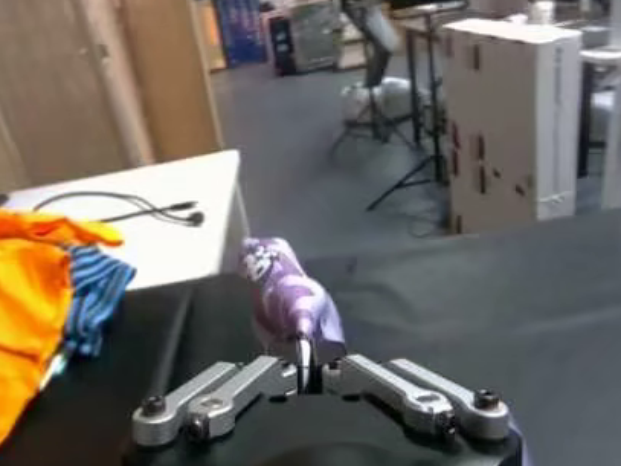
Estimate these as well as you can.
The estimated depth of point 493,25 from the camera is 1.57 metres.
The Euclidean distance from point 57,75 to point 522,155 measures 1.57 metres.
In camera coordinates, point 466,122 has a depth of 1.81 metres.
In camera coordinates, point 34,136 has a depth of 1.87 metres.
